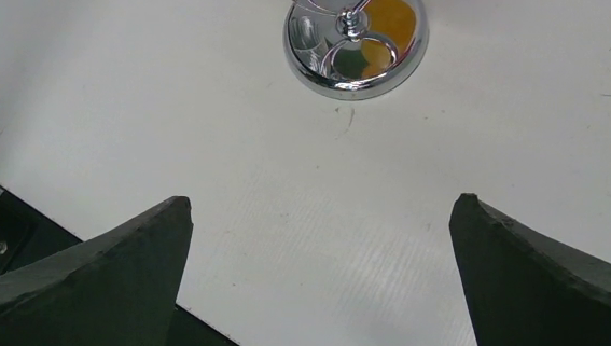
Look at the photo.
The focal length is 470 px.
What's the camera depth reading for point x=88, y=111 (millimeters)? Answer: 525 millimeters.
Quick one: how much further out is point x=30, y=244 than point x=505, y=332 (millimeters)? Answer: 392 millimeters.
What's the distance to point x=147, y=44 from the camera position (millimeters)? Answer: 531 millimeters.
